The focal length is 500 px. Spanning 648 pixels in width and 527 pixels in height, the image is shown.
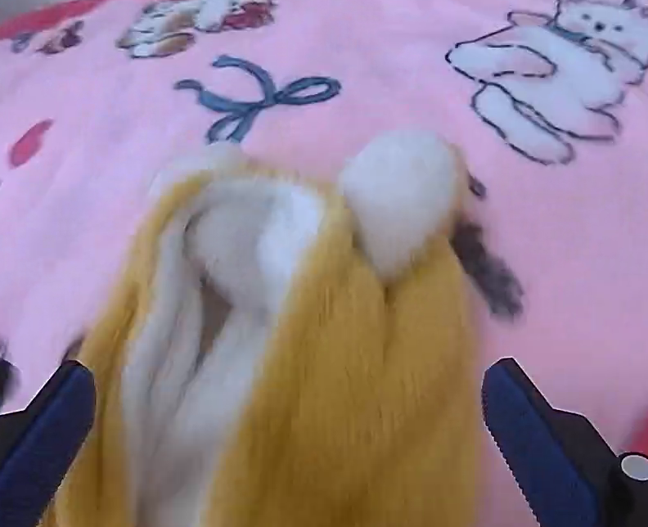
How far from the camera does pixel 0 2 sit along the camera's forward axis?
1.052 m

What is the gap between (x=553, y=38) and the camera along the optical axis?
0.438 meters

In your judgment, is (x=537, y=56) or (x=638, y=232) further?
(x=537, y=56)

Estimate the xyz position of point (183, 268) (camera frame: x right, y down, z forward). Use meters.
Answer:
(-0.085, 0.004, 0.296)

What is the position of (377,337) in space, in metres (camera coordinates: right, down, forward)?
(0.023, 0.032, 0.215)

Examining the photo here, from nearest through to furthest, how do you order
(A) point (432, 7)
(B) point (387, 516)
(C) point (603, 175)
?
(B) point (387, 516) → (C) point (603, 175) → (A) point (432, 7)

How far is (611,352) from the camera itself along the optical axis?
273mm

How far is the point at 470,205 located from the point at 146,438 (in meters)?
0.271

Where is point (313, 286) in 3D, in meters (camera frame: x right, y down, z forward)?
(-0.004, 0.010, 0.210)

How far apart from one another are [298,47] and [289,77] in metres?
0.058

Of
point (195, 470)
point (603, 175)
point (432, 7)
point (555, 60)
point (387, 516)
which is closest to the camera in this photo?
point (387, 516)

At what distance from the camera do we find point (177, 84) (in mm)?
531

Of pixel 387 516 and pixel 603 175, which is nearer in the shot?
pixel 387 516

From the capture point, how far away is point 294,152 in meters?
0.428

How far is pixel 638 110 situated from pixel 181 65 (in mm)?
503

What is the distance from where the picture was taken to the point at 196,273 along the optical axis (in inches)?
11.82

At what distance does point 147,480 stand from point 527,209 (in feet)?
1.028

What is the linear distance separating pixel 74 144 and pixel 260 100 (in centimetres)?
22.9

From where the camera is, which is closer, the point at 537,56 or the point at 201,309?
the point at 201,309

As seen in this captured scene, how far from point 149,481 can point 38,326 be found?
0.199m

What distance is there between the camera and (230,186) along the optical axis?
297 millimetres

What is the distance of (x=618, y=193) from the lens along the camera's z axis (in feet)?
1.084

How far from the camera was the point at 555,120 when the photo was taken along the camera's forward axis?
38.1 cm
